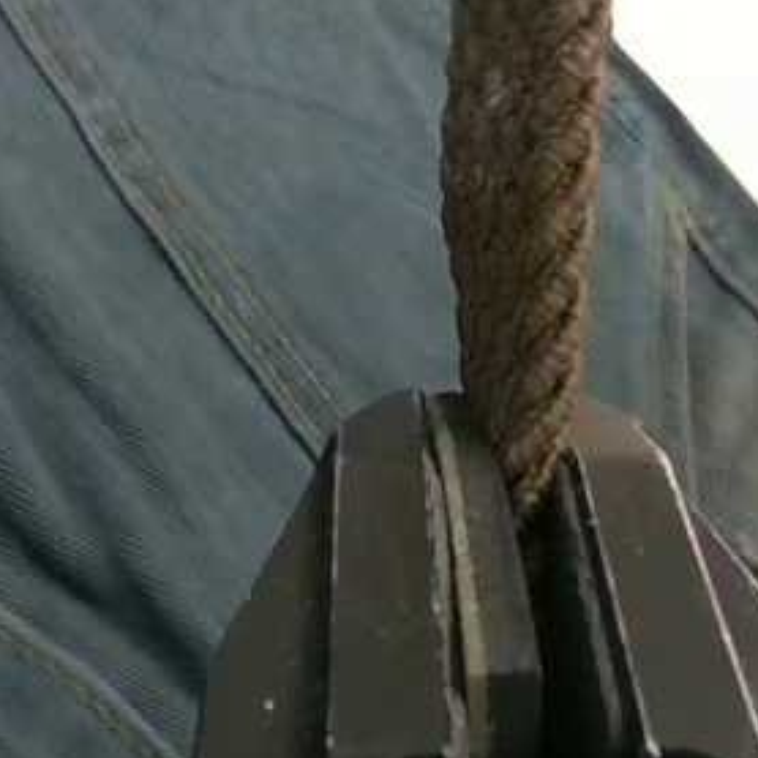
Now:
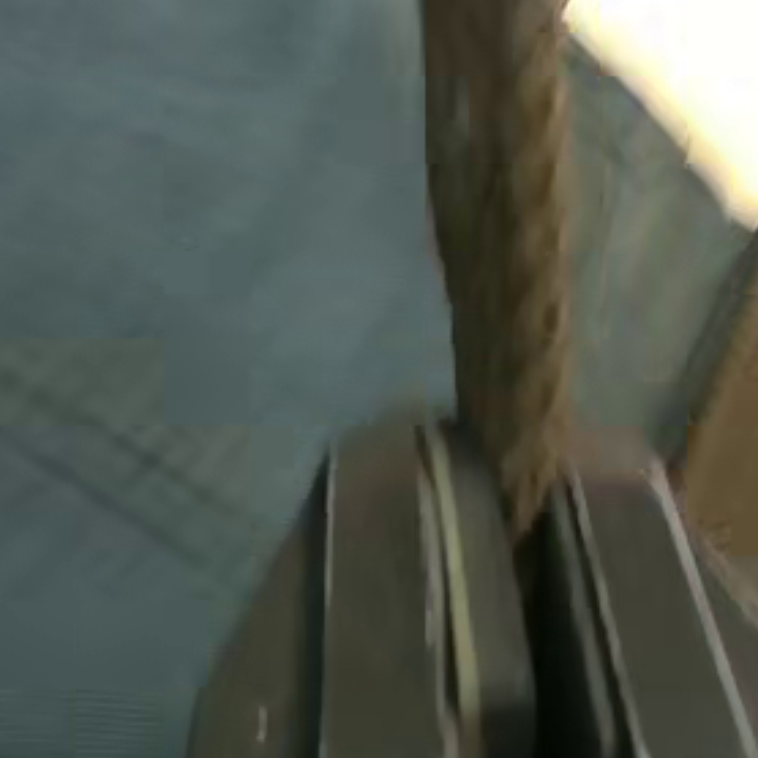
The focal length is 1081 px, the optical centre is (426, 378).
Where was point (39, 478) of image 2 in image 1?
[287, 377]
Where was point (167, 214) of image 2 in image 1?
[409, 222]
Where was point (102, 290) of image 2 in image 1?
[354, 262]
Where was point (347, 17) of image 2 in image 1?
hidden
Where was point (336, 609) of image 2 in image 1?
on the gripper
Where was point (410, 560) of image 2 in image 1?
on the gripper
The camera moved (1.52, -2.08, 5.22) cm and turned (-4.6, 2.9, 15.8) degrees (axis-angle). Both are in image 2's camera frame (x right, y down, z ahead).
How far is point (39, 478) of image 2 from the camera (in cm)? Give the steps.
Match in image 1: (287, 377)
Lens distortion: small
With the camera's turn undone = (287, 377) rotated by (4.6, -2.9, -15.8) degrees = (224, 337)
Disparity in x = 224 - 39 = 185 px
Pixels from centre = 224 - 426 = -202 px
Depth = (focal length * move right - pixels from centre * move ahead) / disparity = (1081 * 1.52 - (-202) * 5.22) / 185 = (1643.12 - (-1054.44)) / 185 = 2697.56 / 185 = 14.6 cm
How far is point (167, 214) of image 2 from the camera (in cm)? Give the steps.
Match in image 1: (409, 222)
Lens distortion: small
With the camera's turn undone = (409, 222) rotated by (4.6, -2.9, -15.8) degrees = (300, 151)
Disparity in x = 300 - 167 = 133 px
Pixels from centre = 300 - 426 = -126 px
Depth = (focal length * move right - pixels from centre * move ahead) / disparity = (1081 * 1.52 - (-126) * 5.22) / 133 = (1643.12 - (-657.72)) / 133 = 2300.84 / 133 = 17.3 cm
